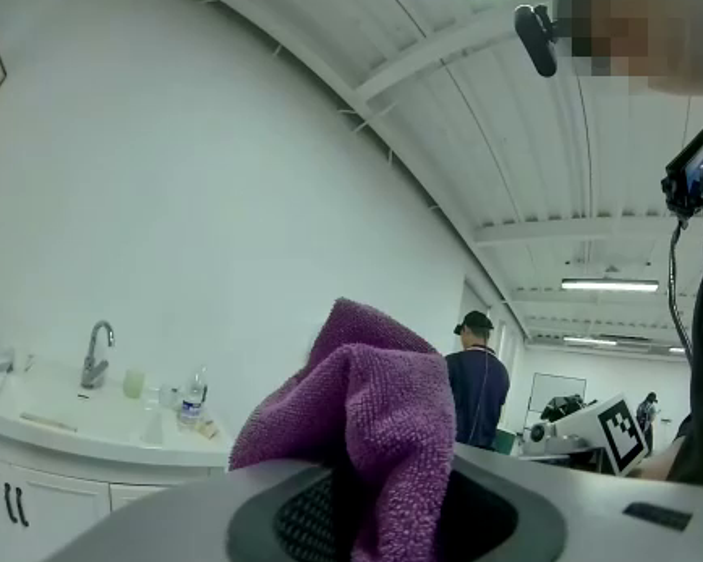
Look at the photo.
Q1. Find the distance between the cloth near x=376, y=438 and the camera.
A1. 0.062 m

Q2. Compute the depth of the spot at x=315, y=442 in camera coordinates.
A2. 0.075 m

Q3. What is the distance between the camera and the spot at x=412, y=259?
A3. 2.073 m

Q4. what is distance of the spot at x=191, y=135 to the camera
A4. 1.015 m

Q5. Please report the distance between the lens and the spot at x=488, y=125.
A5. 1.496 m

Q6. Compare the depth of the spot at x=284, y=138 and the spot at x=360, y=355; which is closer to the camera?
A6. The spot at x=360, y=355

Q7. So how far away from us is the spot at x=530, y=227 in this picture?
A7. 2.123 m

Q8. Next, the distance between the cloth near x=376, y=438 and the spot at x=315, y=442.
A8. 0.027 m

